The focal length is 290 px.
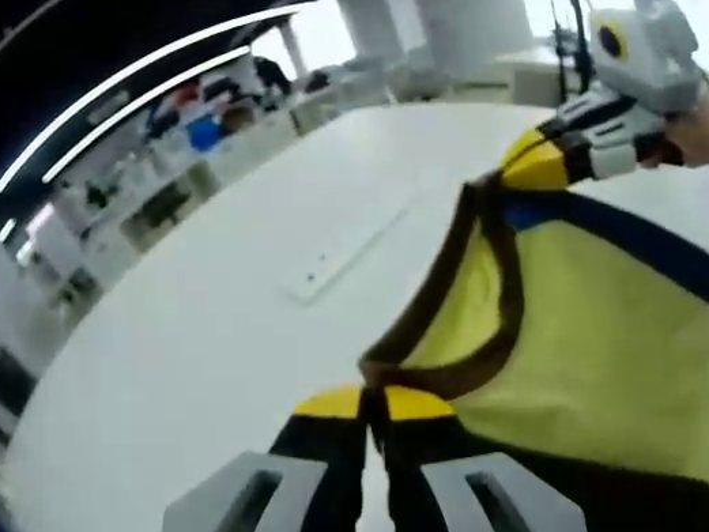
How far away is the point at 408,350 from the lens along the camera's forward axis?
5.25 inches

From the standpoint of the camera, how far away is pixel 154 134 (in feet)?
13.73

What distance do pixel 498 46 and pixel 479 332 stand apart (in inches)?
191.99

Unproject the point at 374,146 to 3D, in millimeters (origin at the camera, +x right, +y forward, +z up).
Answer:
(44, 609, 268)

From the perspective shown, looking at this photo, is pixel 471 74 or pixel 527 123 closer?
pixel 527 123

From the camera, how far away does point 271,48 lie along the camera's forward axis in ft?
14.95

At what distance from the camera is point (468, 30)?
3103 mm

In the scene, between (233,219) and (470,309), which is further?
(233,219)

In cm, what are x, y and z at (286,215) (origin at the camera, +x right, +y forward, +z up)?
(-11.8, 48.5, 8.6)

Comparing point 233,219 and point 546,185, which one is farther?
point 233,219

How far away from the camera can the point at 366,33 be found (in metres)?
3.25

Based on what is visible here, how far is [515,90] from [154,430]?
253.6 cm

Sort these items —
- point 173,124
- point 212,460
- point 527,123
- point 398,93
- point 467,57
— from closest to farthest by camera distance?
point 212,460 < point 527,123 < point 398,93 < point 467,57 < point 173,124

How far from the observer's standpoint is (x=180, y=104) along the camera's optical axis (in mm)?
4468

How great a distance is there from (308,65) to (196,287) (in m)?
5.88

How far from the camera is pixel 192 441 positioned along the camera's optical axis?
0.21m

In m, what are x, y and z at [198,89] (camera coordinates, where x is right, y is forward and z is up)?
(-3.327, 4.557, 3.654)

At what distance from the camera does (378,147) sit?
0.60 meters

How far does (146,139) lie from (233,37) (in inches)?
105.69

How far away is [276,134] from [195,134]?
0.66 m

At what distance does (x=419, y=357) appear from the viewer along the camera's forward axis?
13.3 cm

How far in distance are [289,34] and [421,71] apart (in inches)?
135.20

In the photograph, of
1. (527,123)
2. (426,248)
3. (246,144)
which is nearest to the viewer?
(426,248)
